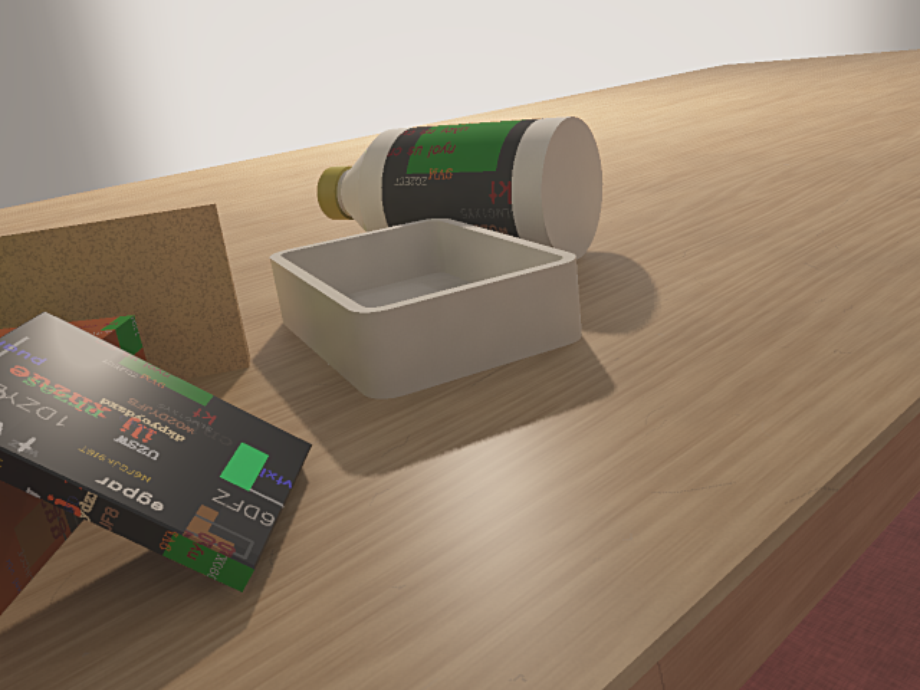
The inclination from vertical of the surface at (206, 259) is 10 deg.
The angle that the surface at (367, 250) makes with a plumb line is 0 deg.
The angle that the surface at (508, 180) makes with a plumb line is 19 deg.
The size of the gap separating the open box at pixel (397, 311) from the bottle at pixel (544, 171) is 0.009 m.
